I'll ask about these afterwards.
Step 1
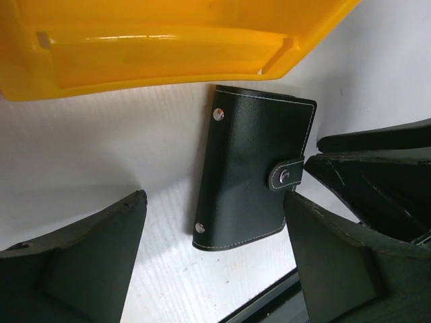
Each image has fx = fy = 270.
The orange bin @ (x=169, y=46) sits 86 millimetres from the camera.
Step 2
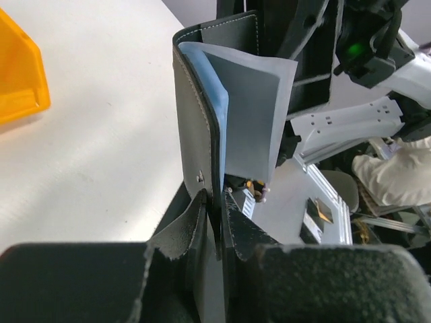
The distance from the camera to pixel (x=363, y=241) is 2623 millimetres.
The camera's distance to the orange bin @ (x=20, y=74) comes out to 279 millimetres.
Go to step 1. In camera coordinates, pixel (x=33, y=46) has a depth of 66 millimetres.
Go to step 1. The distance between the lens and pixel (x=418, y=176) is 147 millimetres.
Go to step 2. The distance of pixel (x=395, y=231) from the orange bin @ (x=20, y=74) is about 3574 millimetres.
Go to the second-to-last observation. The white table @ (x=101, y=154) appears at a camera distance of 131 millimetres.
